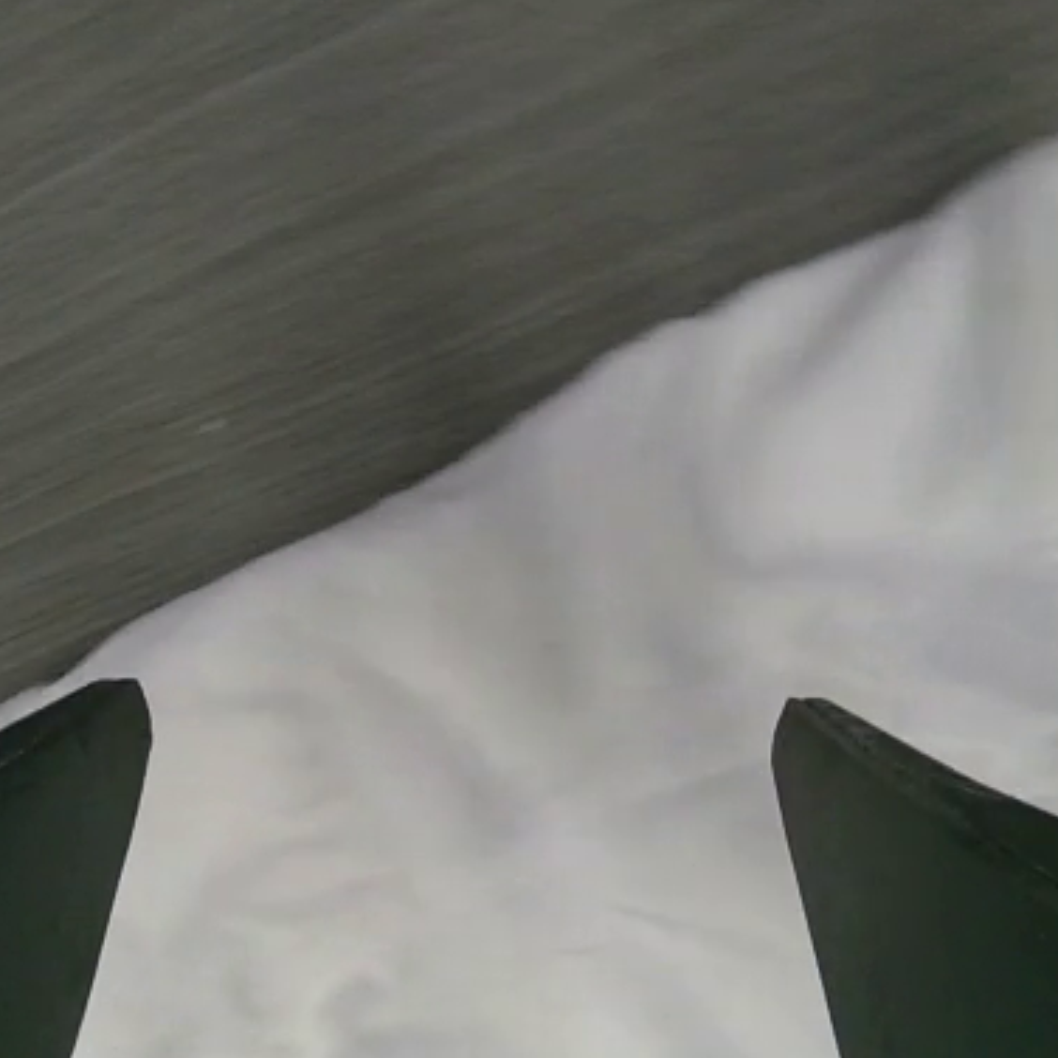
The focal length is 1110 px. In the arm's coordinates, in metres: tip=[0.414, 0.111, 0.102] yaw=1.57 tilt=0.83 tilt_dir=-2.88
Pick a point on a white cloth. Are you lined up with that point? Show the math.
White cloth: at (460, 989)
Spot straight below the gripper: (571, 652)
Offset right in the picture ≈ -0.021 m
Offset up in the picture ≈ -0.072 m
Picture right, in the arm's axes = (cos(yaw), sin(yaw)) = (cos(1.57), sin(1.57)) = (0.001, 1.000)
Picture up, in the arm's axes = (-sin(yaw), cos(yaw)) = (-1.000, 0.001)
Move = offset right · picture right + offset up · picture up = -0.021 · (0.001, 1.000) + (-0.072) · (-1.000, 0.001) = (0.072, -0.021) m
Goal = tip + move = (0.414, 0.111) + (0.072, -0.021) = (0.486, 0.090) m
Distance to move = √(0.072² + (-0.021)²) = 0.075 m
Lined up (within 0.02 m)? 0.075 ≥ 0.02, so no
